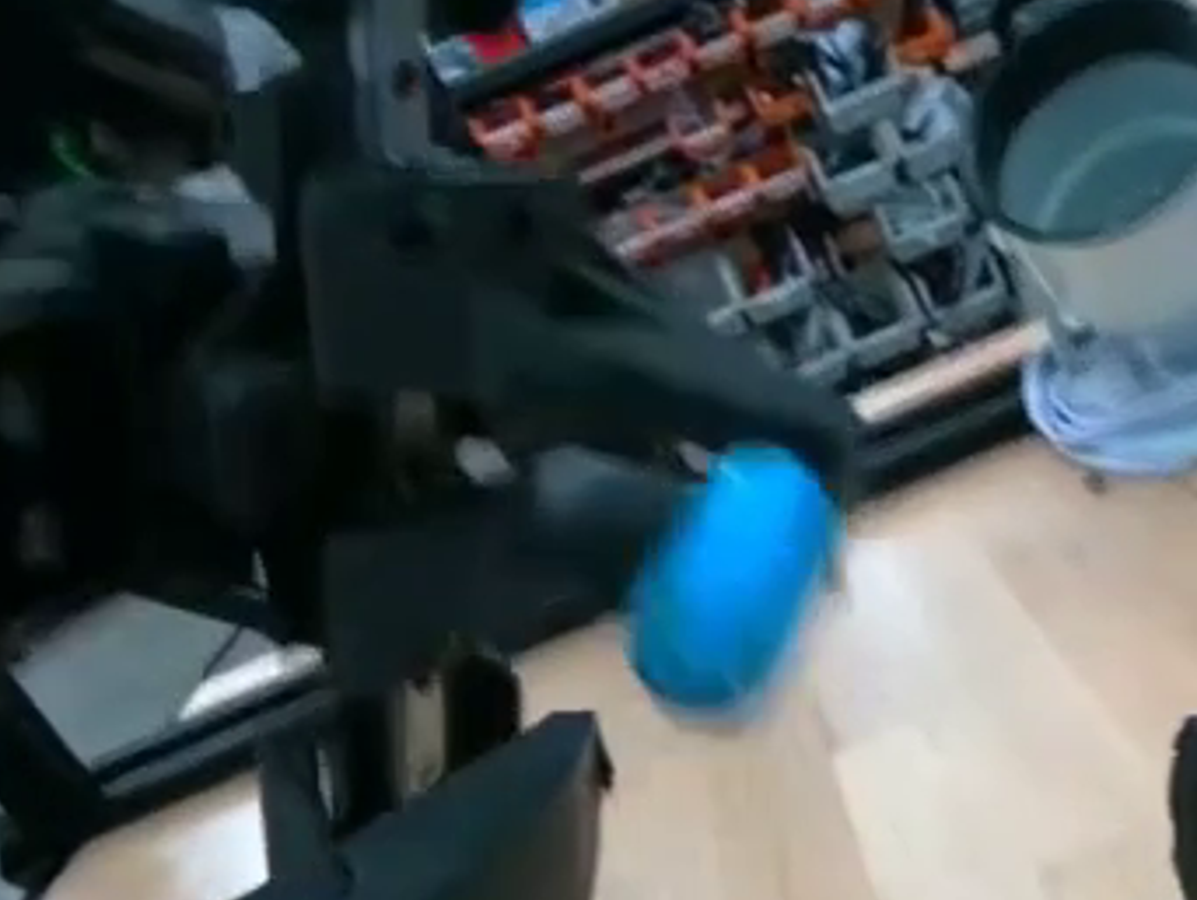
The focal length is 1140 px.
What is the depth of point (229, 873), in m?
0.528
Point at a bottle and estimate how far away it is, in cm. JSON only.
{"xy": [733, 579], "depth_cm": 12.6}
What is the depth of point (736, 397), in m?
0.156
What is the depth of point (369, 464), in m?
0.183
